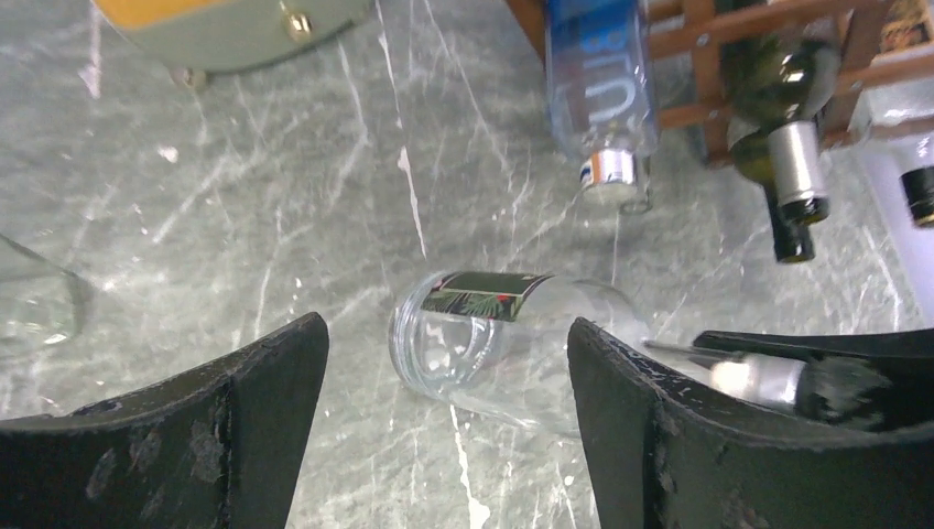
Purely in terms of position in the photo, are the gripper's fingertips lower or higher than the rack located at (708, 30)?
lower
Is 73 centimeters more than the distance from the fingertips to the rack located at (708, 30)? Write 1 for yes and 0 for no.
1
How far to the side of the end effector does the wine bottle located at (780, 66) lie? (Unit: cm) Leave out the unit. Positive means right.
23.1
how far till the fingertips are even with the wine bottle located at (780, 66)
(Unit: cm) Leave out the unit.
24.8
